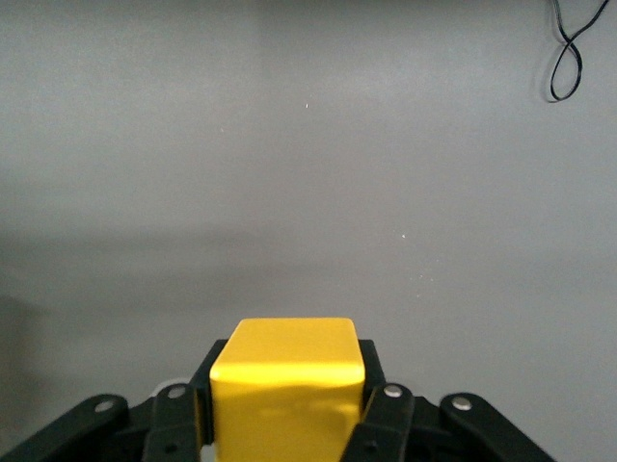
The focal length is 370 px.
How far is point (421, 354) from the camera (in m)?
0.604
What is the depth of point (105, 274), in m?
0.572
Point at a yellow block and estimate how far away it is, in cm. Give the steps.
Location: (287, 374)
Edges: (212, 389), (362, 389)
Apparent span = 362 - 212 = 150 px
Actual span ≈ 4.8 cm
Distance from the camera = focal length × actual span / apparent span = 370 × 4.8 / 150 = 11.8 cm
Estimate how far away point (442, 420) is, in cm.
10.8
